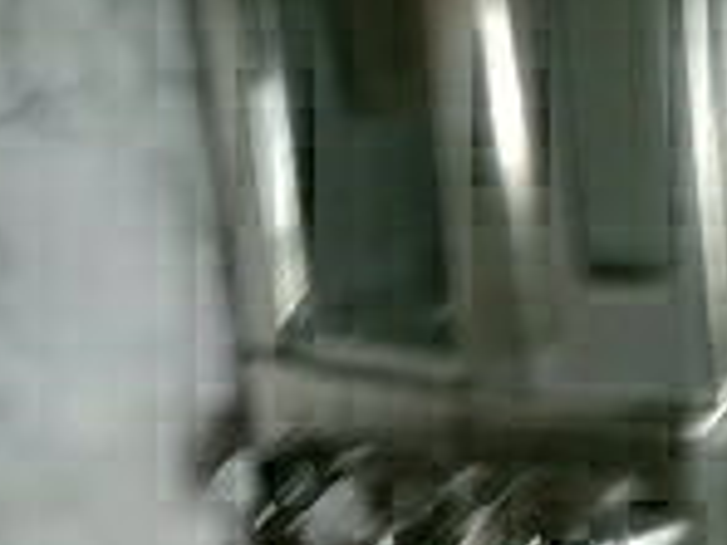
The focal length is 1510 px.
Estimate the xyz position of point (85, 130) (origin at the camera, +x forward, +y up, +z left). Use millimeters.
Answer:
(485, 46, 90)

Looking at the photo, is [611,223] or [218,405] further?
[218,405]

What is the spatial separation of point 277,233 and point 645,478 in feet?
0.501

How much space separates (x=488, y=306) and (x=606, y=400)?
0.112ft

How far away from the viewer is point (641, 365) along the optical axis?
0.332m

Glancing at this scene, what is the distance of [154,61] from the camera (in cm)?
49.4

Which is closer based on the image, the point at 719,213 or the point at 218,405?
the point at 719,213

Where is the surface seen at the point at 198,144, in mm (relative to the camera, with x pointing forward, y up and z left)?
(504, 43, 55)

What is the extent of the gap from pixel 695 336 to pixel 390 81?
5.78 inches

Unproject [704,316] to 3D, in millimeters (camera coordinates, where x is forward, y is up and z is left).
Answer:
(346, -10, -75)

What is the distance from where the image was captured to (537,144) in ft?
1.000

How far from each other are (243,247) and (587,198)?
6.12 inches

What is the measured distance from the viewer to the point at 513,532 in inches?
14.73

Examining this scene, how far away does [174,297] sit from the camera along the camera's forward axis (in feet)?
1.656

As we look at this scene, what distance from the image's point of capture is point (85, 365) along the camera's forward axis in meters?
0.492

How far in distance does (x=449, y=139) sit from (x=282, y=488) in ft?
0.525

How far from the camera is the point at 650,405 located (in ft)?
1.138

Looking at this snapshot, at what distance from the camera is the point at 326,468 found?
0.432 m

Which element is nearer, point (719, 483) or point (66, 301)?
point (719, 483)

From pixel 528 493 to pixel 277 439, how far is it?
10.6cm

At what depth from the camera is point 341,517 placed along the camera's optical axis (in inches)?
16.19
